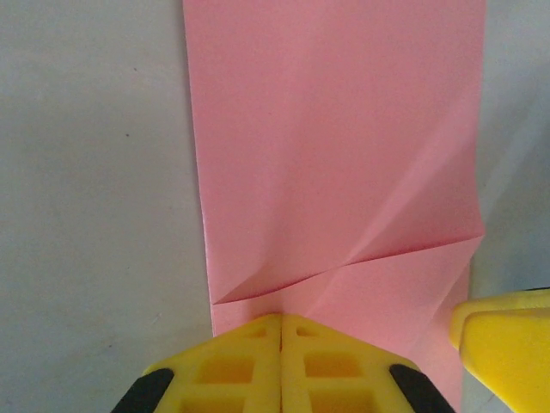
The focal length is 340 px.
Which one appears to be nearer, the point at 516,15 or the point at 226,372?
the point at 226,372

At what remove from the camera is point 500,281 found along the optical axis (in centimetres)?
13.8

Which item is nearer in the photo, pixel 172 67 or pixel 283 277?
pixel 172 67

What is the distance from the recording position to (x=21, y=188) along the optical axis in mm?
64

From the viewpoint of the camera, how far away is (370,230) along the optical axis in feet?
0.34

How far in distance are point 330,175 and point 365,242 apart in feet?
0.08

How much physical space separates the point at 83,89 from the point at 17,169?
20mm

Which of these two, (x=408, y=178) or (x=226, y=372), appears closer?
(x=226, y=372)

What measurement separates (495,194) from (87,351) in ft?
0.46

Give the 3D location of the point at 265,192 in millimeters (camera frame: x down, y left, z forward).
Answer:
(-3, 2, 86)

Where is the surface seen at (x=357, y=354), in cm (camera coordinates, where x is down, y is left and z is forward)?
(3.0, -1.7, 6.8)

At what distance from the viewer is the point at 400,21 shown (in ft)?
0.31

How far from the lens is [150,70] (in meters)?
0.07

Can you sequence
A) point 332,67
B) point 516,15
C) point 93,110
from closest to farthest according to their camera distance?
point 93,110 < point 332,67 < point 516,15

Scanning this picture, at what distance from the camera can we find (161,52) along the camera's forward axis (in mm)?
70

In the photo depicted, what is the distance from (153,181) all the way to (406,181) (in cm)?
7.5

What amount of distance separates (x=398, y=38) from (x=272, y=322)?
0.09 meters

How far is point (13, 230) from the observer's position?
0.211ft

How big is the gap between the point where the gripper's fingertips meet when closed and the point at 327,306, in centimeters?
1.6

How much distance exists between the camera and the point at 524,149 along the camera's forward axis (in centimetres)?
13.0

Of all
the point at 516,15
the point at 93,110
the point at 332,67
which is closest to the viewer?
the point at 93,110

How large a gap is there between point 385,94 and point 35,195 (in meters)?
0.09

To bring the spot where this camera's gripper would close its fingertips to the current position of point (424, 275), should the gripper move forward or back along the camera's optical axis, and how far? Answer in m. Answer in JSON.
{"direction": "forward", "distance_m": 0.023}

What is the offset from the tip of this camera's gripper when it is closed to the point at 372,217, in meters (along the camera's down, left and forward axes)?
(-0.031, -0.028, 0.009)

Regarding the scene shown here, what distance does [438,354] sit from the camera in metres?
0.13

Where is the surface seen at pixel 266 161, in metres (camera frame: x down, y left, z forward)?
(-0.011, 0.002, 0.084)

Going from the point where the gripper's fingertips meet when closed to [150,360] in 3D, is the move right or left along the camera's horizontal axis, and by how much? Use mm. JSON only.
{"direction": "left", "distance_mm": 31}
